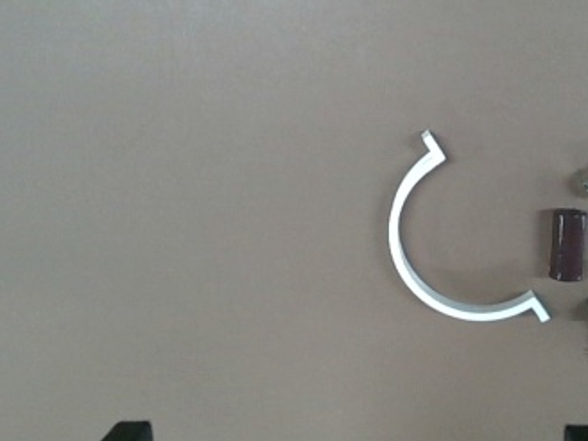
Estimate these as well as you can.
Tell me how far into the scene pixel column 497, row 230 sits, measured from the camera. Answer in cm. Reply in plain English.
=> The estimated depth of pixel column 497, row 230 from the camera is 61.2cm.
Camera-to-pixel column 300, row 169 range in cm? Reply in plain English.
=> The camera is separated from pixel column 300, row 169 by 63.6cm.
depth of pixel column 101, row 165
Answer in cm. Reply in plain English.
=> The z-distance from the camera to pixel column 101, row 165 is 67.2cm.
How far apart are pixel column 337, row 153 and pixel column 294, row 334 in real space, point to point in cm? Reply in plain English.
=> The 3D distance between pixel column 337, row 153 and pixel column 294, row 334 comes to 17.8cm.
